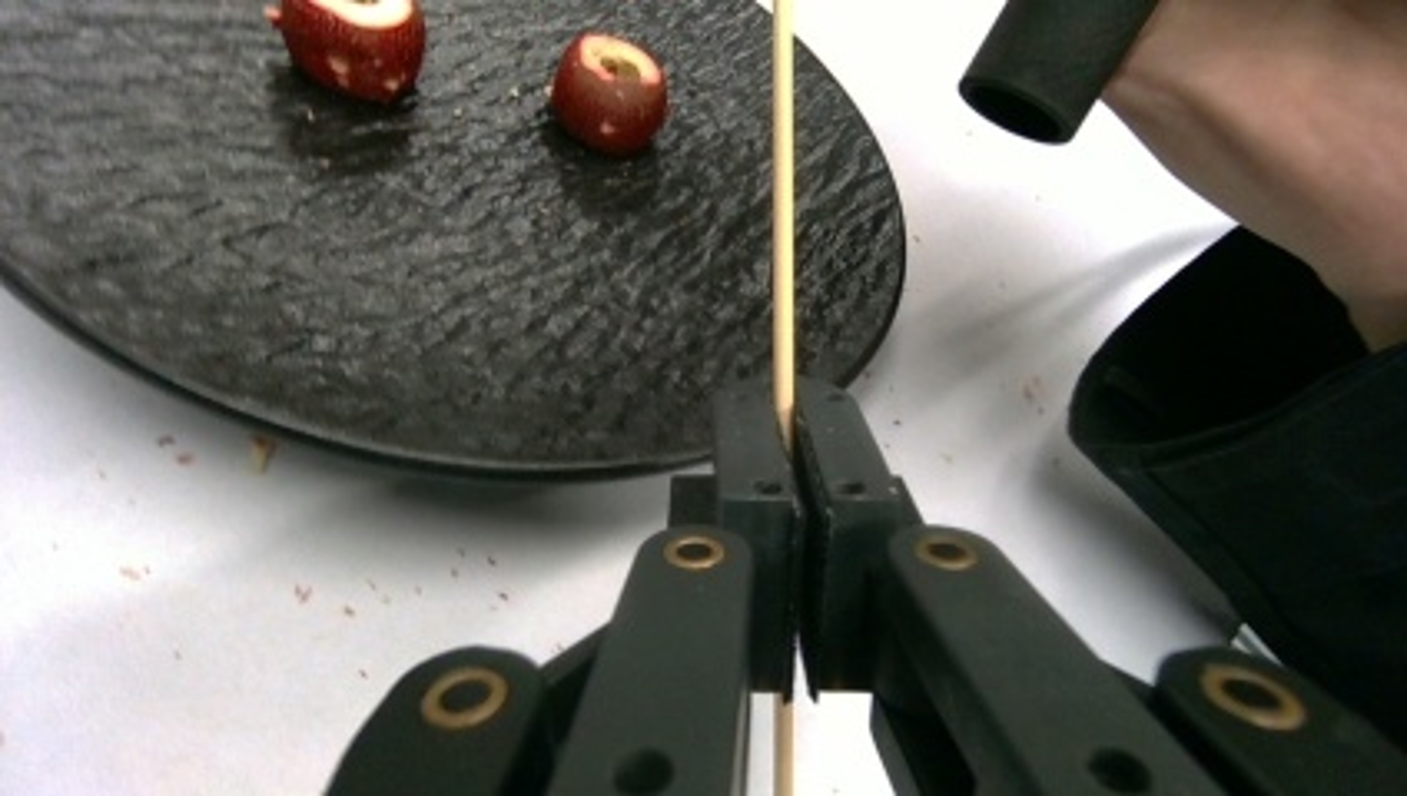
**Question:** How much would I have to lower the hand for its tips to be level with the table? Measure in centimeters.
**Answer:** 3.9 centimeters

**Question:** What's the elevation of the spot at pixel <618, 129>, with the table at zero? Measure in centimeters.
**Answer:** 1.8 centimeters

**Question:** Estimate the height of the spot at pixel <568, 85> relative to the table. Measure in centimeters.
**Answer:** 2.2 centimeters

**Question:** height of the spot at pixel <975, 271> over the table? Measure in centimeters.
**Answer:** 0.0 centimeters

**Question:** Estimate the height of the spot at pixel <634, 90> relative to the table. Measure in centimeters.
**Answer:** 2.6 centimeters

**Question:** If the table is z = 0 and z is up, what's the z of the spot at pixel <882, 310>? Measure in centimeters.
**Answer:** 2.2 centimeters

